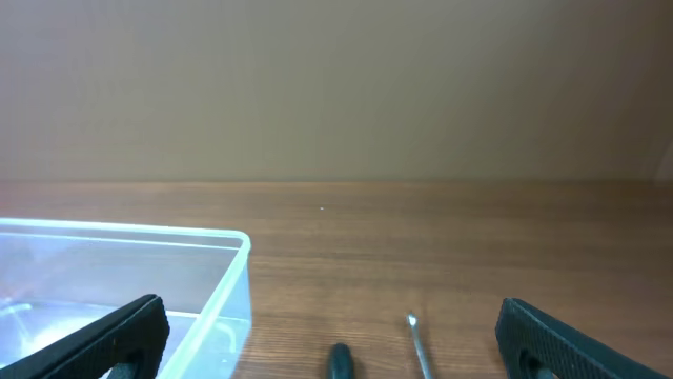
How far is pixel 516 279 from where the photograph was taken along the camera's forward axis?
1.248 feet

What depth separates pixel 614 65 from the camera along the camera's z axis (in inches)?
20.75

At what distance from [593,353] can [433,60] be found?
1.780 ft

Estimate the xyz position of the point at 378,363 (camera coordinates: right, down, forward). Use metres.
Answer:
(0.038, 0.150, 0.291)

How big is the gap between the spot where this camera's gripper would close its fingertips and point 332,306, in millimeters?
273

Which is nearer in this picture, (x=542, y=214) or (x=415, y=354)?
(x=415, y=354)

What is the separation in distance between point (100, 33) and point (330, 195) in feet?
1.53

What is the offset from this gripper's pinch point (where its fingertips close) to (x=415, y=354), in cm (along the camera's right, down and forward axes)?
(7.3, 11.1, 20.4)

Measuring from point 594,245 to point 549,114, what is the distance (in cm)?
24.0

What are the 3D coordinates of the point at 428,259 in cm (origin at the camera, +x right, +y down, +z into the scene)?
(11.7, 8.8, 42.0)

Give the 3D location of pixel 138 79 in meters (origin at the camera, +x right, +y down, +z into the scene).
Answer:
(-0.339, -0.189, 0.588)

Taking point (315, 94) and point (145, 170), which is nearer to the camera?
point (315, 94)

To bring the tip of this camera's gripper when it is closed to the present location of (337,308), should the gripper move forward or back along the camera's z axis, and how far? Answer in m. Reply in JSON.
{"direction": "forward", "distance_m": 0.257}

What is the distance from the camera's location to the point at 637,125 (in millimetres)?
567

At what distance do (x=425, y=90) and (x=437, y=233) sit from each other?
0.792 feet

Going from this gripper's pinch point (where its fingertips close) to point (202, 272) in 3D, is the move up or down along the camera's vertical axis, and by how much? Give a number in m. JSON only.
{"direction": "down", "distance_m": 0.045}

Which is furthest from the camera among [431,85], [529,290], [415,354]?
[431,85]

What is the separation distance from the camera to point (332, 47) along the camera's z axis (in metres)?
0.54

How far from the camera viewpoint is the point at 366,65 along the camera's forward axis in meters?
0.55

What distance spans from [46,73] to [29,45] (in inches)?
1.79

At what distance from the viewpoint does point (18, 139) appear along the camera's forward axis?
65.4 centimetres

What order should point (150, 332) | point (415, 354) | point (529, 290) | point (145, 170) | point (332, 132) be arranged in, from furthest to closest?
point (145, 170) > point (332, 132) > point (529, 290) > point (415, 354) > point (150, 332)

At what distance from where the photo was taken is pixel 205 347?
0.730ft

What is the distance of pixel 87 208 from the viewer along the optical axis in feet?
1.87

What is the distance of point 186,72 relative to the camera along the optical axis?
576 millimetres

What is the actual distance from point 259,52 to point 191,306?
400 mm

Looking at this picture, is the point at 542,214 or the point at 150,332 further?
the point at 542,214
